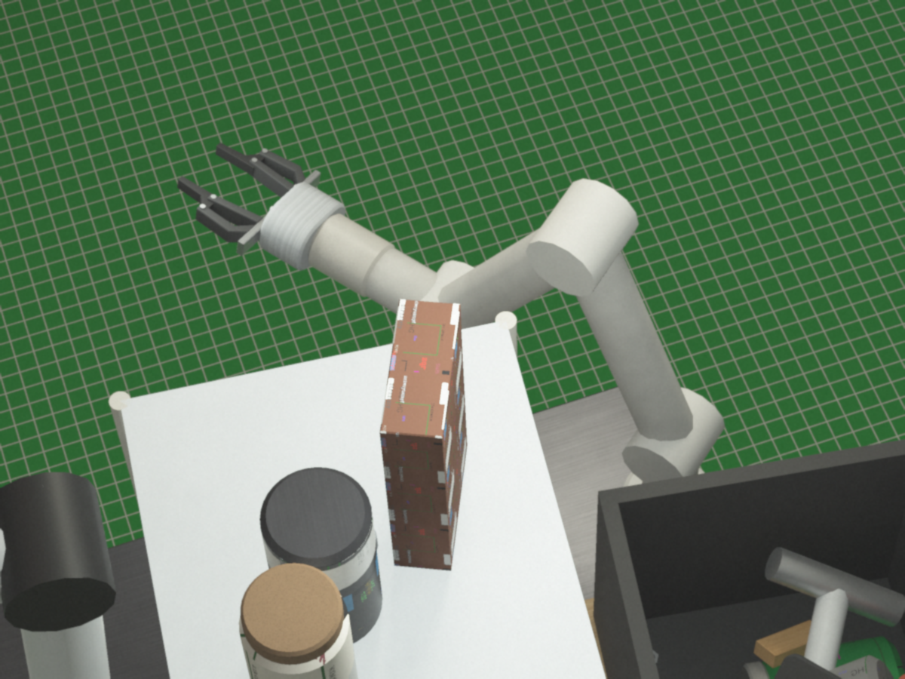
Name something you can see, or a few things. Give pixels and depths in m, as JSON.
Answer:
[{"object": "hammer", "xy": [832, 600], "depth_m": 1.991}, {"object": "can", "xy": [326, 536], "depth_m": 1.497}]

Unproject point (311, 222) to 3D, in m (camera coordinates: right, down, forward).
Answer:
(-0.115, -0.095, 2.113)

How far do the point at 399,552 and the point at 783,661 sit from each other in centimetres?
45.3

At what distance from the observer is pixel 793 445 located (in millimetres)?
3291

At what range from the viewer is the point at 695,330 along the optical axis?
338.4 centimetres

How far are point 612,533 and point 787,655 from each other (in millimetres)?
162

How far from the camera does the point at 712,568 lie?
2.075 m

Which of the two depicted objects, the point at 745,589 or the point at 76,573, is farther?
the point at 745,589

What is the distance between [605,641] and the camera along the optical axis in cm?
208.1

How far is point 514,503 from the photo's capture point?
164.2cm

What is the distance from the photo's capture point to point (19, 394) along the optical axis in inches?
132.47

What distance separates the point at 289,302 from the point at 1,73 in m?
0.573

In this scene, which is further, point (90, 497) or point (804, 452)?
point (804, 452)

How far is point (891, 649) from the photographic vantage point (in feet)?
6.684

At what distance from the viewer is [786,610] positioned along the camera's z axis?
213.6cm

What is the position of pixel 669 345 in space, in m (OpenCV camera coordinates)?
(0.284, 0.007, 3.374)

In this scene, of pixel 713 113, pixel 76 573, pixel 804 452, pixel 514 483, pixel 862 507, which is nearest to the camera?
pixel 76 573

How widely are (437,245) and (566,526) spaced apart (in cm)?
131.5
